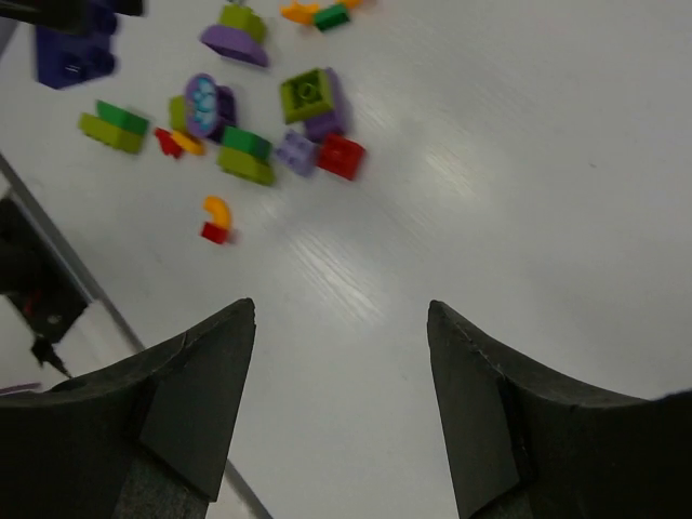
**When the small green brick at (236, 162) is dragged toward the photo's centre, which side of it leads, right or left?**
Right.

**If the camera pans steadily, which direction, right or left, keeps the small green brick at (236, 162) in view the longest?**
Left.

